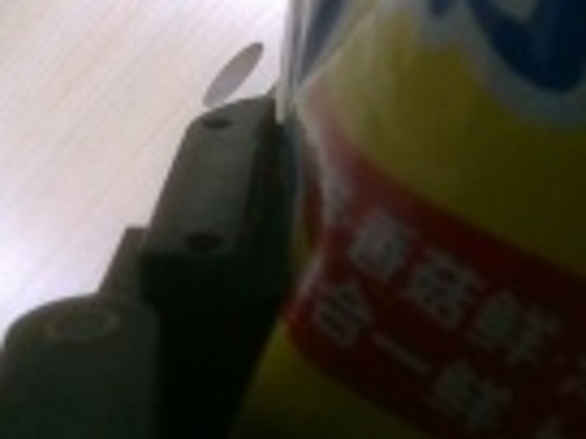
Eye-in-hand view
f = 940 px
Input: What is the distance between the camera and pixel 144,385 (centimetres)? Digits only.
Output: 7.4
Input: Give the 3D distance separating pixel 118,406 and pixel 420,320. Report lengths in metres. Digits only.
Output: 0.024
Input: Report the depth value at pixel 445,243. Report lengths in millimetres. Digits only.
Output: 63
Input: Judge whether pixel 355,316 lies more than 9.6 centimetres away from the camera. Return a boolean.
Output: False
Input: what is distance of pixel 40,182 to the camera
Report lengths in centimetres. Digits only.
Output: 36.7
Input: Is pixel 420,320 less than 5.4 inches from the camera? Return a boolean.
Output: True
